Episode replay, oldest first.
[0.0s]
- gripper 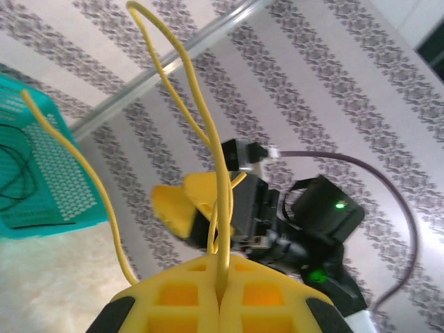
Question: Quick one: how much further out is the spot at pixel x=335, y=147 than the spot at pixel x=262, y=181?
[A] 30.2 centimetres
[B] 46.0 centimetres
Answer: B

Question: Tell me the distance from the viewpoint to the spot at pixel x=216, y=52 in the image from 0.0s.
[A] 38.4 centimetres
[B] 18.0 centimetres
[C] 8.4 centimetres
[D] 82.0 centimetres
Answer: D

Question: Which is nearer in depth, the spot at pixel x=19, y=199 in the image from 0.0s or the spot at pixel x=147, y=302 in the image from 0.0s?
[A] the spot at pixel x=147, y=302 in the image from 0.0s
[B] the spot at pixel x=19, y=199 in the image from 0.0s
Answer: A

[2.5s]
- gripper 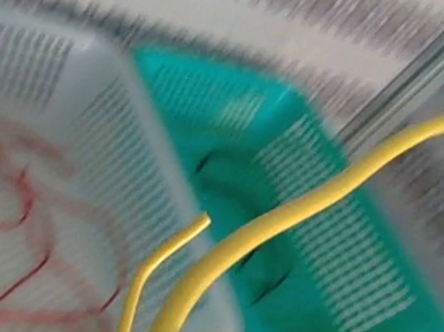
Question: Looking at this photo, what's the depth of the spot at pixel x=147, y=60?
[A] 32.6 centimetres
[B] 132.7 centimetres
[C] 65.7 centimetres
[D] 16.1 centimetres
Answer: C

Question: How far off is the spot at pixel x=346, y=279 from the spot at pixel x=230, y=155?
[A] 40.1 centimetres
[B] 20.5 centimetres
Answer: B

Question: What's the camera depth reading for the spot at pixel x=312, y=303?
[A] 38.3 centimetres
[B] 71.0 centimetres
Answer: B

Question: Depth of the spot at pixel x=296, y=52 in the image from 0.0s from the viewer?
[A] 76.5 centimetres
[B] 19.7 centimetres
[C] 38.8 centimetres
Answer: A

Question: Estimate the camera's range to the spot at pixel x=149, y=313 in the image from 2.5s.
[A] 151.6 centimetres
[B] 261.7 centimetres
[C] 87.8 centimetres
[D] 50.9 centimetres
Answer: D

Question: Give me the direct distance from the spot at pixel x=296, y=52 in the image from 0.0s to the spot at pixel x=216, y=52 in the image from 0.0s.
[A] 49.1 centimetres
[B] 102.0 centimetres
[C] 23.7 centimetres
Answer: C

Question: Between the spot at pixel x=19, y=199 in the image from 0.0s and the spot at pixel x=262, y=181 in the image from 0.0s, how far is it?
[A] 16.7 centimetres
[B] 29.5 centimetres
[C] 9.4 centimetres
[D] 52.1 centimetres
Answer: D

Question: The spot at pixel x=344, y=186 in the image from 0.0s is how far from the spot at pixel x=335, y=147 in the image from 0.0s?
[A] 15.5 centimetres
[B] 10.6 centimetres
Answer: B

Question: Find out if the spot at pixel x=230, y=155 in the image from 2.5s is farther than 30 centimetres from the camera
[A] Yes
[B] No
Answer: A

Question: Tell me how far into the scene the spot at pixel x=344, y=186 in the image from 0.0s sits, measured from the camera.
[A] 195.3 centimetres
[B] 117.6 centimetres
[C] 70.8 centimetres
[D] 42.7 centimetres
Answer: C

